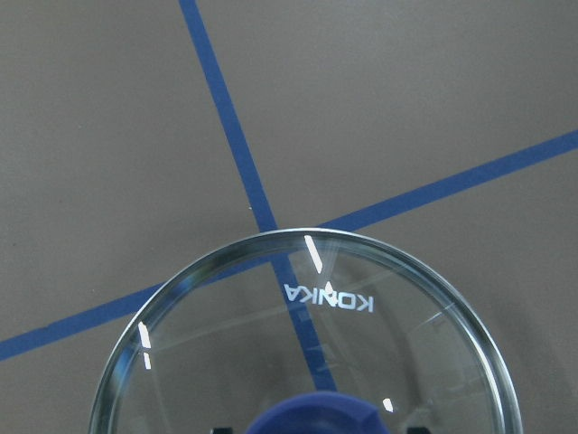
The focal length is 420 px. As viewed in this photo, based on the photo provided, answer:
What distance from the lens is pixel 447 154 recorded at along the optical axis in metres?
0.241

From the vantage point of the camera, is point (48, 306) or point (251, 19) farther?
point (251, 19)

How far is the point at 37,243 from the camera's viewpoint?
241mm

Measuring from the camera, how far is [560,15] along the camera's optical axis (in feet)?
0.834

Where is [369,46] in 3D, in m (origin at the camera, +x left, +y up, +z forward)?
(-0.049, 0.105, 0.255)

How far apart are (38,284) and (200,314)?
0.314ft

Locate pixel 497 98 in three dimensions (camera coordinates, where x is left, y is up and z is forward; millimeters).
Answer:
(-122, 71, 246)

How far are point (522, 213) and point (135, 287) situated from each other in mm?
219

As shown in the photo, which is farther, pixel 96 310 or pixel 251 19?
pixel 251 19

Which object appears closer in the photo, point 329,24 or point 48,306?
point 48,306

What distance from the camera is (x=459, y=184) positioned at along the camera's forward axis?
237 mm

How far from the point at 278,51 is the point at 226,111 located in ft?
0.163

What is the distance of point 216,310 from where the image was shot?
0.743 ft

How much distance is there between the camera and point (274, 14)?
0.262 m

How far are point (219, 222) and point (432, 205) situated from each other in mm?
120

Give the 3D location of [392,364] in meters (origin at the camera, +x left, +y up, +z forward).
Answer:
(-0.053, -0.075, 0.215)

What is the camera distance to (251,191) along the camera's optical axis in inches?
9.50

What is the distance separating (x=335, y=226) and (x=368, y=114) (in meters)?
0.070

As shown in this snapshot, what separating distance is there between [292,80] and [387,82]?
0.188ft

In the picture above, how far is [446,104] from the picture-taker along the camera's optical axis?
0.247 metres

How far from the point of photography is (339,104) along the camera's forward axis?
9.81 inches
